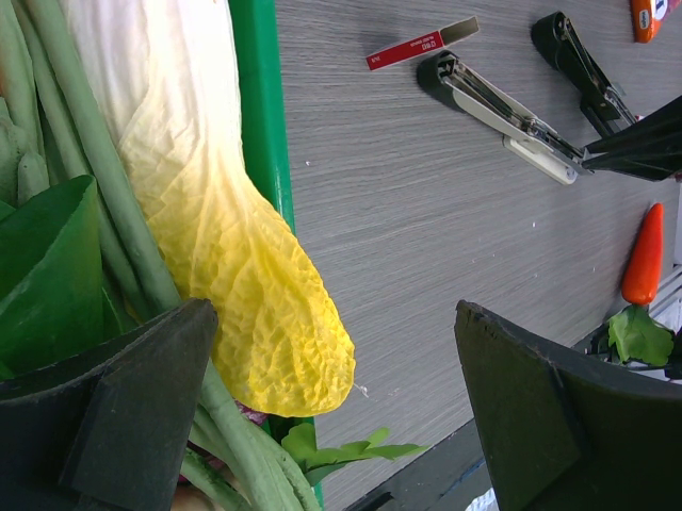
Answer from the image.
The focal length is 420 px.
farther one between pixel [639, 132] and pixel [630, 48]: pixel [630, 48]
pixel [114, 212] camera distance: 14 centimeters
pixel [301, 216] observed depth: 29 centimeters
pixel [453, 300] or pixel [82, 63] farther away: pixel [453, 300]
